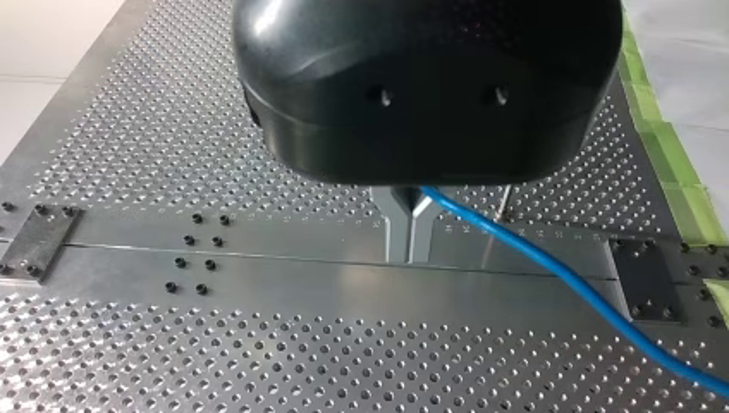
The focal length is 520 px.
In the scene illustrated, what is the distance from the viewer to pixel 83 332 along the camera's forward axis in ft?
1.590

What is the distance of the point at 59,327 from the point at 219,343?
150 millimetres

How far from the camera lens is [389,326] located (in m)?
0.495

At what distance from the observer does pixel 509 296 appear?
1.703ft

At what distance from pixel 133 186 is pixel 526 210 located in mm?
454

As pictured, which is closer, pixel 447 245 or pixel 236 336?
pixel 236 336

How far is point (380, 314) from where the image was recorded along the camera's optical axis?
503 millimetres

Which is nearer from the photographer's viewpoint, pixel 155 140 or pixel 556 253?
pixel 556 253

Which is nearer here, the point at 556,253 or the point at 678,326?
the point at 678,326

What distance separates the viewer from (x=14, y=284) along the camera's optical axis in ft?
1.693

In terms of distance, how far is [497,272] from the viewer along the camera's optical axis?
1.771 ft

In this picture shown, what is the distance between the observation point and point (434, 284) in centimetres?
52.6

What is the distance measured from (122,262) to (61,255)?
0.216 ft

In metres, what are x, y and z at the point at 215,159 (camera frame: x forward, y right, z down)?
(0.641, -0.190, -0.078)

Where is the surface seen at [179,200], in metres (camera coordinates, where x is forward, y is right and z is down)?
(0.594, -0.216, -0.025)

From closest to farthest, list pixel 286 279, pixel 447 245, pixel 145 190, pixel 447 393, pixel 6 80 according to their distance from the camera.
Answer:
pixel 447 393, pixel 286 279, pixel 447 245, pixel 145 190, pixel 6 80

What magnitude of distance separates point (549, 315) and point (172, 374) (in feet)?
1.155

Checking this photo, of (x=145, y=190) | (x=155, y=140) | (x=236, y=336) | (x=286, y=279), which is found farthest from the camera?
(x=155, y=140)

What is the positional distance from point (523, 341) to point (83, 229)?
46.9cm

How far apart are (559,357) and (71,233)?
51.0 centimetres

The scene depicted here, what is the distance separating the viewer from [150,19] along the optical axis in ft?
2.787

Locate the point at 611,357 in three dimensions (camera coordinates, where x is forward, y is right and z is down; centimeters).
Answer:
(47.8, 21.9, 12.2)

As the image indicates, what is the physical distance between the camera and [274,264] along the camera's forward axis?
539 mm
